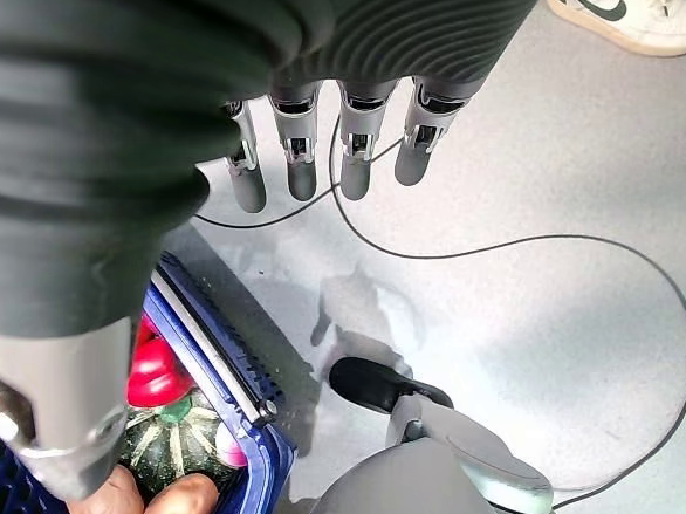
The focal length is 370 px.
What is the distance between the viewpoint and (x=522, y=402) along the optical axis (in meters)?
0.588

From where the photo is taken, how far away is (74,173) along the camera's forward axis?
0.048m

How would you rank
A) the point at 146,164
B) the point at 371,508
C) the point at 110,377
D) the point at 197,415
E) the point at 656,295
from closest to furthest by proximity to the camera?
the point at 146,164
the point at 110,377
the point at 371,508
the point at 197,415
the point at 656,295

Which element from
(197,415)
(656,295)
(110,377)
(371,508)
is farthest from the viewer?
(656,295)

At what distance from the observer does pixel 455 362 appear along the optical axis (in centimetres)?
60.6

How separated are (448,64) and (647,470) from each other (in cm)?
73.1

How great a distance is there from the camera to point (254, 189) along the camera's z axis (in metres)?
0.189

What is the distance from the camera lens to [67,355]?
6.1 cm

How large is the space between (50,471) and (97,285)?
0.068 metres

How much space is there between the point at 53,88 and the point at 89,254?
2.2 cm

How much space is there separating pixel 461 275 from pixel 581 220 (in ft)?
0.661

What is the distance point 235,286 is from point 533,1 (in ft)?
2.005

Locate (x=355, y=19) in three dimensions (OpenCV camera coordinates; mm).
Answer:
(2, -42, 69)

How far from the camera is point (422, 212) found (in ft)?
2.112

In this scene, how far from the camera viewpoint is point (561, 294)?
2.013 feet

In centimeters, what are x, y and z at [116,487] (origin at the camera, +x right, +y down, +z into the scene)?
(-25.6, 26.1, 39.4)

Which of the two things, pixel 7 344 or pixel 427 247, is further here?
pixel 427 247

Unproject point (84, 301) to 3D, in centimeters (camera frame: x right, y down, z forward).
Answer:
(-4.0, 0.7, 5.5)

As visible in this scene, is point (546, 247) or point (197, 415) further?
point (546, 247)

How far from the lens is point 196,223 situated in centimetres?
66.1

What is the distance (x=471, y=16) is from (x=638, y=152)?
72.2 centimetres

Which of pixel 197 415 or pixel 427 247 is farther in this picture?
pixel 427 247

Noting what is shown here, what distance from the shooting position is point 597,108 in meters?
0.648
